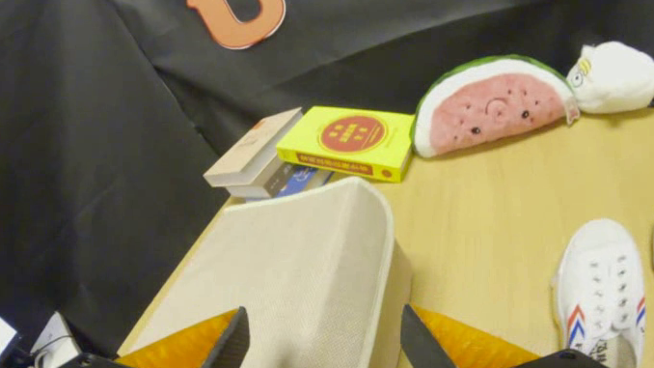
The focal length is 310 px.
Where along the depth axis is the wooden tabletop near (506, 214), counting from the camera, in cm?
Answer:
36.0
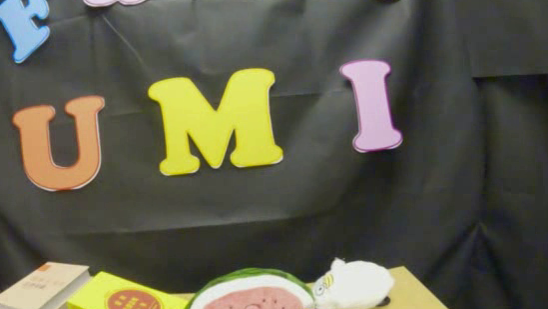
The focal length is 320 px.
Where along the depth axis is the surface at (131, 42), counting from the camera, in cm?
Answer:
84.1
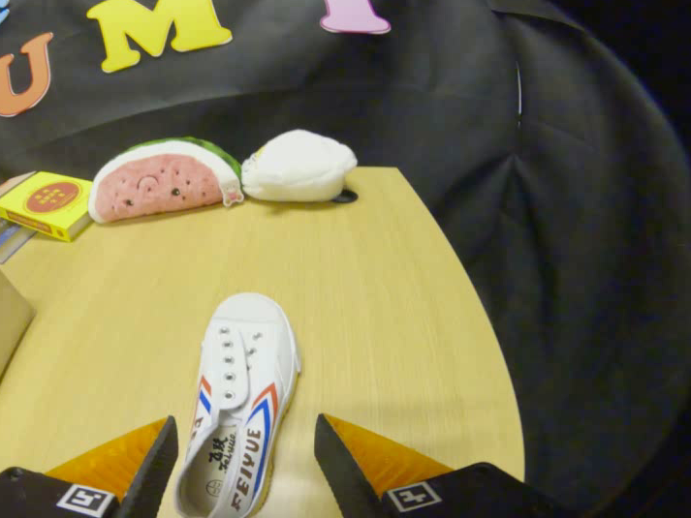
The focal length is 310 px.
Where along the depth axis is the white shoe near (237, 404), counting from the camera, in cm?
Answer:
17.9
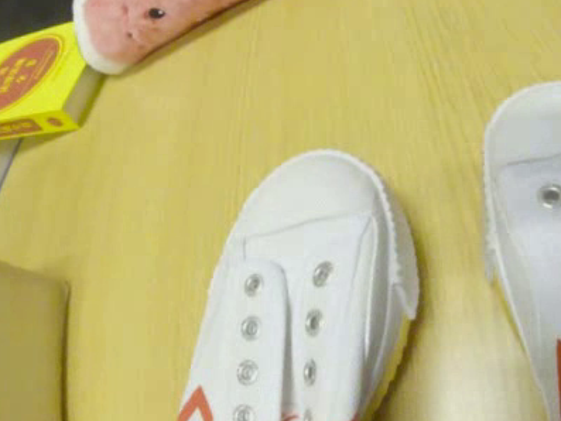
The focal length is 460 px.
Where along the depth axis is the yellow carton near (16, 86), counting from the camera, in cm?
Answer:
45.6
